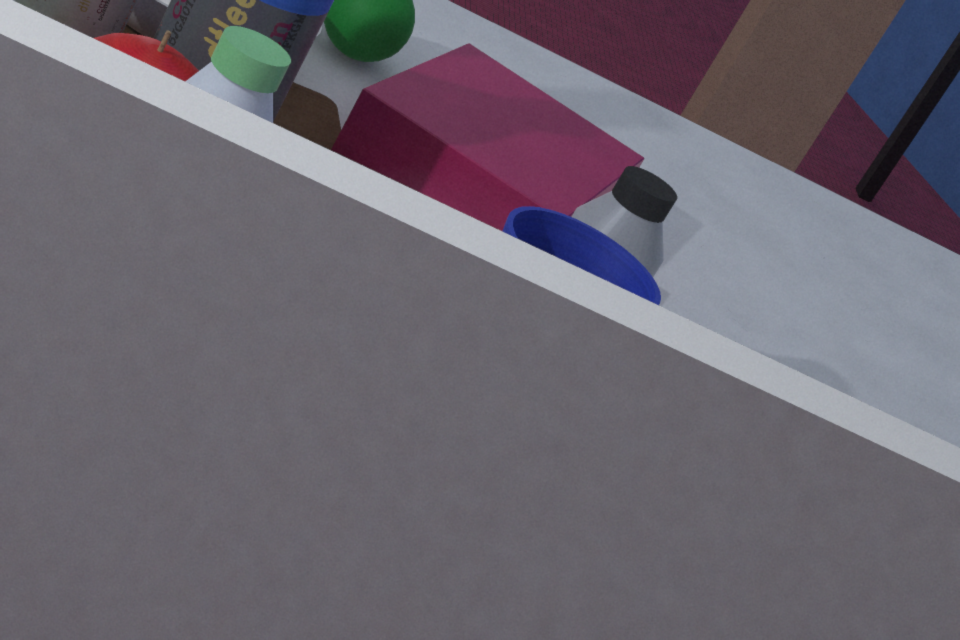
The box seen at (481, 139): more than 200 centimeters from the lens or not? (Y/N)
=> N
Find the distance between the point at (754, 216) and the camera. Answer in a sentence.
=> In camera coordinates, the point at (754, 216) has a depth of 132.4 centimeters.
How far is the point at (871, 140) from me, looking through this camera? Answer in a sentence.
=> The scene depth at the point at (871, 140) is 436.9 centimeters.
